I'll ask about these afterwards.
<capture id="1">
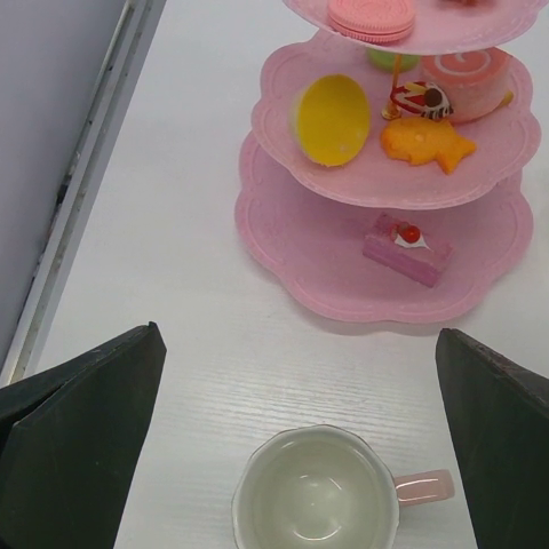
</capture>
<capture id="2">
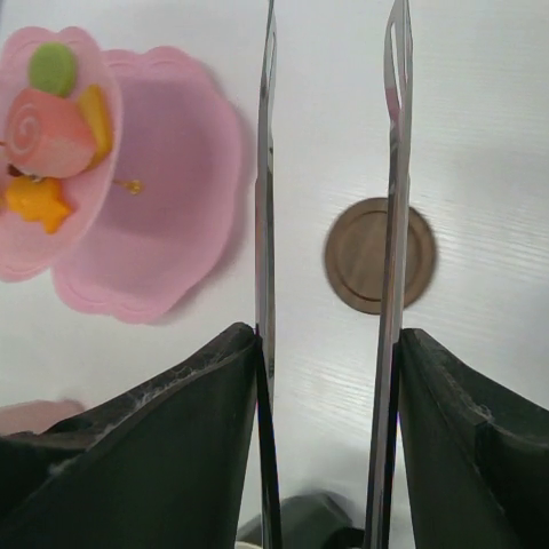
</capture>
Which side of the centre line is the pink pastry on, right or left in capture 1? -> right
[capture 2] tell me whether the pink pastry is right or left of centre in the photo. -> left
